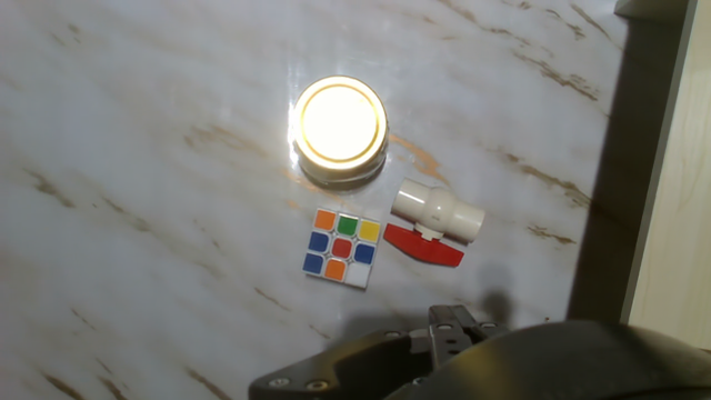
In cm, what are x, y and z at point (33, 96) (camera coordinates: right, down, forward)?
(-29.6, -9.5, 45.4)

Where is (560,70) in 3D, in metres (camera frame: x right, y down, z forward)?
(0.183, -0.122, 0.468)

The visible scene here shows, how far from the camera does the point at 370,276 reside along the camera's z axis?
0.459 meters

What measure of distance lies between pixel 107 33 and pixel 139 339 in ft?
0.908

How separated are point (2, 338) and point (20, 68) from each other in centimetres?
24.3

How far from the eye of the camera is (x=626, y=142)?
1.535 feet

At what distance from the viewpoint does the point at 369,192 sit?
46.0 centimetres

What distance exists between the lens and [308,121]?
37.3 cm

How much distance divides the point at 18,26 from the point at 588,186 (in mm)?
541

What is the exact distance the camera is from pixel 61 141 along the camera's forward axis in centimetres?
45.3

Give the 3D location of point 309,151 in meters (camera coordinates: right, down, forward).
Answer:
(-0.040, -0.038, 0.373)

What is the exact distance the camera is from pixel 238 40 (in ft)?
1.509

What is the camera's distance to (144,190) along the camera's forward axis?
454 mm

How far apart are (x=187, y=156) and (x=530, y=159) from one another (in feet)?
1.031

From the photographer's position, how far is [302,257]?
1.498 feet

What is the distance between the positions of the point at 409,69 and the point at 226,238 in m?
0.228

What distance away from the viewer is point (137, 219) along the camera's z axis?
45.4cm

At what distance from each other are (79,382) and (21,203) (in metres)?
0.168
